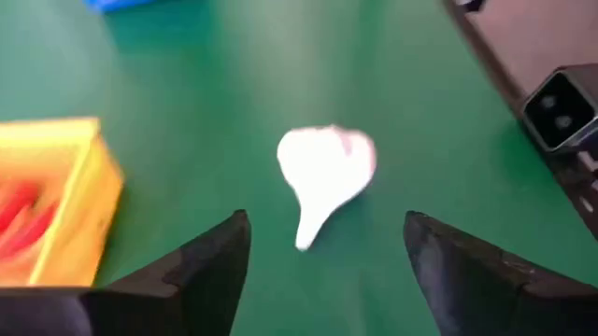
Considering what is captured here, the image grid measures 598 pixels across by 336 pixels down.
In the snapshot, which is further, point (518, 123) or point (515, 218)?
point (518, 123)

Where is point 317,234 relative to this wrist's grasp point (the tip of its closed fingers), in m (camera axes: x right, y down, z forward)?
(0.001, 0.024, 0.097)

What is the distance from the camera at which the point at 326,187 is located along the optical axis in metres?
0.185

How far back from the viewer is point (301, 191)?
188 millimetres

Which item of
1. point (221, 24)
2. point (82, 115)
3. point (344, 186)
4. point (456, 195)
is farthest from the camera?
point (221, 24)

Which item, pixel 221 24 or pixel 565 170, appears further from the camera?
pixel 221 24

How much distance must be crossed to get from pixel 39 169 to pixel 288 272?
0.195 metres

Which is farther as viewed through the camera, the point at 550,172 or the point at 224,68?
the point at 224,68

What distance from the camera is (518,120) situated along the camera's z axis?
244 millimetres

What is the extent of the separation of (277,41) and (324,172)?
19.3 centimetres

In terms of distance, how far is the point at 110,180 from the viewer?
0.690 feet

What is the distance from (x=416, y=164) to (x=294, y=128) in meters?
0.101

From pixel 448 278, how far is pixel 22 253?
0.251 metres

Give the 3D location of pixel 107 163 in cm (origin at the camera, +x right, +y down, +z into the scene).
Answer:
(-13.3, -0.5, 20.6)

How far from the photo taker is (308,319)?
7.09 inches

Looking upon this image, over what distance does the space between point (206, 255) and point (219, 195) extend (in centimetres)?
15.9

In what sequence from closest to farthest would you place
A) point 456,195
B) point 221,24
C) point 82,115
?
point 456,195
point 82,115
point 221,24

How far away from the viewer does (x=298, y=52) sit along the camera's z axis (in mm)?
303

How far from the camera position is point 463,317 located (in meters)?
0.073

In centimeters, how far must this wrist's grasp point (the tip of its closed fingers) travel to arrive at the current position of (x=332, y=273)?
9.6

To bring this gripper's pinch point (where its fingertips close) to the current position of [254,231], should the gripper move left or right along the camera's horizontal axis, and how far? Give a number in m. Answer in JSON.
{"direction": "left", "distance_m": 0.043}

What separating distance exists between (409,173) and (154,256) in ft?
0.627

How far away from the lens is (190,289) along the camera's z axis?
0.061 meters

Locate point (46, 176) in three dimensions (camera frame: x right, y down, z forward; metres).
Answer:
(-0.192, 0.004, 0.225)

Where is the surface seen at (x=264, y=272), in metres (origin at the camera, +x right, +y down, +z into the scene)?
(-0.024, 0.065, 0.196)

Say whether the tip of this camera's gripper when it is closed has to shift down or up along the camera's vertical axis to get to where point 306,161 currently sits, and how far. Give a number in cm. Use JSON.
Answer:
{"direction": "up", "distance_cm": 2.5}

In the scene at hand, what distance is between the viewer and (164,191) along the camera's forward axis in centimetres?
23.0
